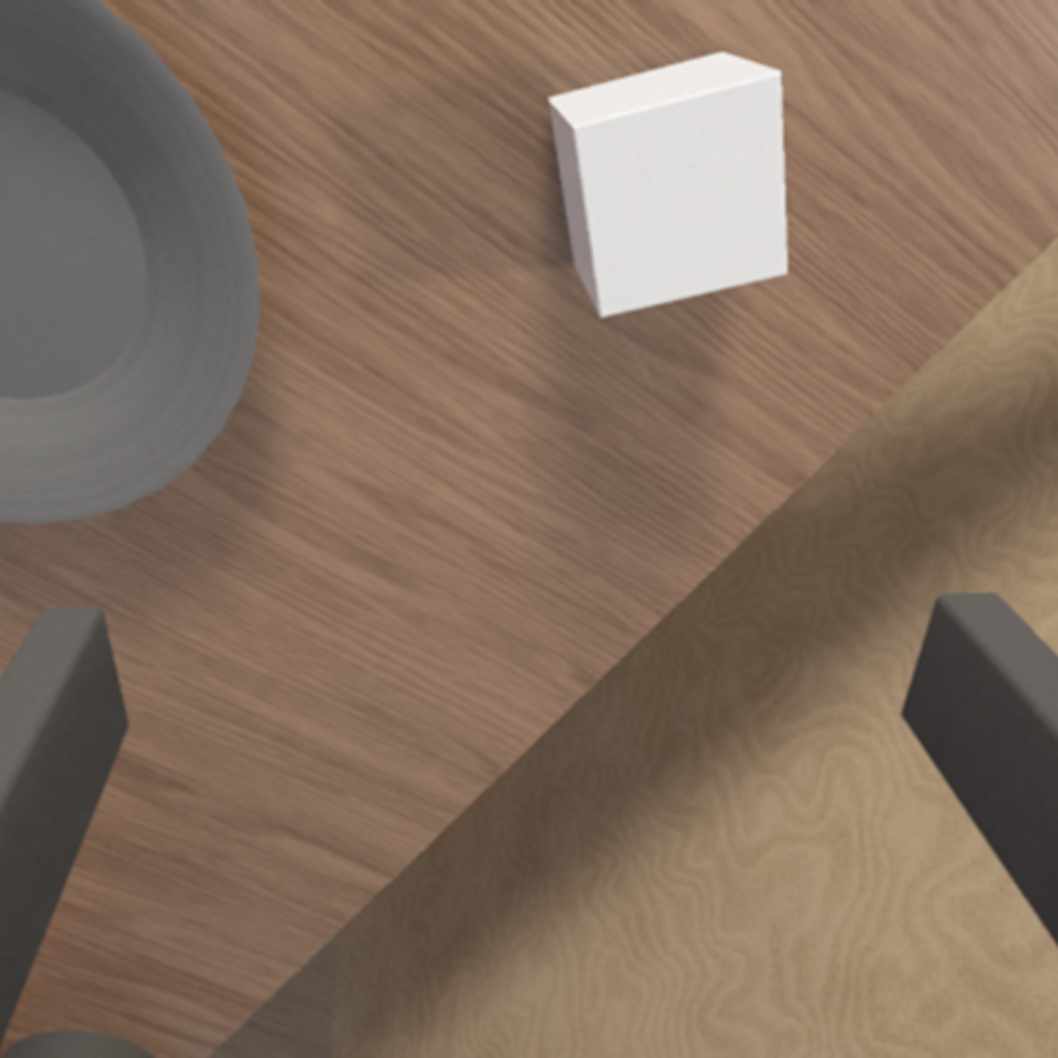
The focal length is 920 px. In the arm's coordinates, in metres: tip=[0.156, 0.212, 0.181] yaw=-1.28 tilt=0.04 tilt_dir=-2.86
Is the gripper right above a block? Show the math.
Block: pixel (673, 181)
Where the gripper would land: (458, 248)
Error right in the picture ≈ 0.046 m
Error up in the picture ≈ 0.026 m
Picture right, in the arm's axes = (cos(yaw), sin(yaw)) = (cos(-1.28), sin(-1.28)) = (0.287, -0.958)
Picture up, in the arm's axes = (-sin(yaw), cos(yaw)) = (0.958, 0.287)
Move = error right × picture right + error up × picture up = 0.046 × (0.287, -0.958) + 0.026 × (0.958, 0.287) = (0.038, -0.037) m
Target = tip + move = (0.156, 0.212) + (0.038, -0.037) = (0.194, 0.175) m
Distance to move = √(0.038² + (-0.037)²) = 0.053 m
Lined up (within 0.02 m)? 0.053 ≥ 0.02, so no
